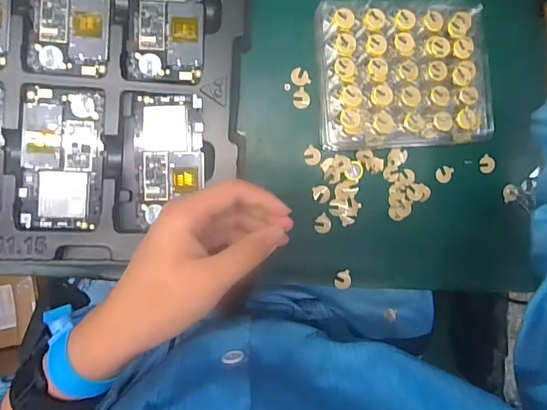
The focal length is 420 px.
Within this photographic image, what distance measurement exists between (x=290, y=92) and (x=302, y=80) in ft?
0.058

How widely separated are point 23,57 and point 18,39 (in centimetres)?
1.6

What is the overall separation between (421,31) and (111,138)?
316 millimetres

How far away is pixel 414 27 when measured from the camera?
39.9 cm

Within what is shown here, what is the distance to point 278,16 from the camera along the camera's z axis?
412 mm

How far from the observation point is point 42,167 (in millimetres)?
395

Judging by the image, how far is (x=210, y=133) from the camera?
0.400m

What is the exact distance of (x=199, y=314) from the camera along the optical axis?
30.6 cm

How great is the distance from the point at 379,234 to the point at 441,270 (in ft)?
0.284

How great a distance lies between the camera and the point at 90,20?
38.4 cm

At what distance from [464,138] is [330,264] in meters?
0.244

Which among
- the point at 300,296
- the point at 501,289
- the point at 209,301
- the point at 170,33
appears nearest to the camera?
the point at 209,301

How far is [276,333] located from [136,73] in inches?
11.08

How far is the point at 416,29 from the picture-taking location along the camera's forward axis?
1.310 feet

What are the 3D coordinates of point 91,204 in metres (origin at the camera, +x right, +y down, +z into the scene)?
(-0.166, -0.003, 0.403)

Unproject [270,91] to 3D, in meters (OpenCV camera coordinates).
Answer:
(-0.003, -0.115, 0.420)

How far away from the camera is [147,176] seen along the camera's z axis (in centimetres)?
40.9

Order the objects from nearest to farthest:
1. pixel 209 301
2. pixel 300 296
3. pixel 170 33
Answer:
1. pixel 209 301
2. pixel 170 33
3. pixel 300 296

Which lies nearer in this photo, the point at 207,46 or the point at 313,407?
the point at 313,407

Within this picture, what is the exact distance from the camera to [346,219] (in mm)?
441

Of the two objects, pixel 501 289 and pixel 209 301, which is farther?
pixel 501 289

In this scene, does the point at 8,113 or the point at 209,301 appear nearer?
the point at 209,301

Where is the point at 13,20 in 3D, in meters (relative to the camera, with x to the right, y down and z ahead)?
(-0.228, -0.164, 0.377)
